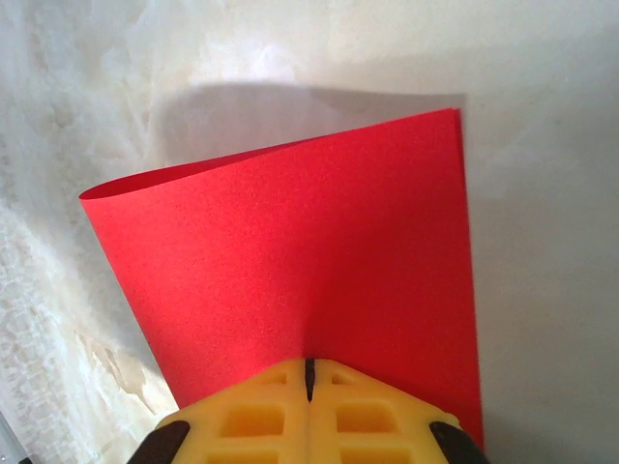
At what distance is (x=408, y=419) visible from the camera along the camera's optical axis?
6.5cm

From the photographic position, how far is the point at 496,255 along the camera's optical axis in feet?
0.199

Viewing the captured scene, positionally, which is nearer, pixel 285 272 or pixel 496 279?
pixel 496 279

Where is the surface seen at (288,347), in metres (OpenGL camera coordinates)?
(-0.005, -0.026, -0.090)

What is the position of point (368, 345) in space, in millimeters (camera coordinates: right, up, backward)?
(12, -23, -78)

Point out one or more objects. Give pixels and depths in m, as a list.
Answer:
- sheet (309, 251): 0.078 m
- table (289, 48): 0.077 m

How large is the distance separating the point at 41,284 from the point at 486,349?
271 millimetres

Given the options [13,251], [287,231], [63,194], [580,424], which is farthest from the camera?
[13,251]

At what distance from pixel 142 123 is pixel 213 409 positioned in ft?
0.299

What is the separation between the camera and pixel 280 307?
3.43 inches

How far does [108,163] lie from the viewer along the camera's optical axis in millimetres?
141

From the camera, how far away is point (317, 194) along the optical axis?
73 millimetres

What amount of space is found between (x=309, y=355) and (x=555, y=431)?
48mm

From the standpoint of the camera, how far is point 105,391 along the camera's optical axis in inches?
8.23

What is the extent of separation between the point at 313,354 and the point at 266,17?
0.074 m

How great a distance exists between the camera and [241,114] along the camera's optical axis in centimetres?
9.0

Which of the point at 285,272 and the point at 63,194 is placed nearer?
the point at 285,272

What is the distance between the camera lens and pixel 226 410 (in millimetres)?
69
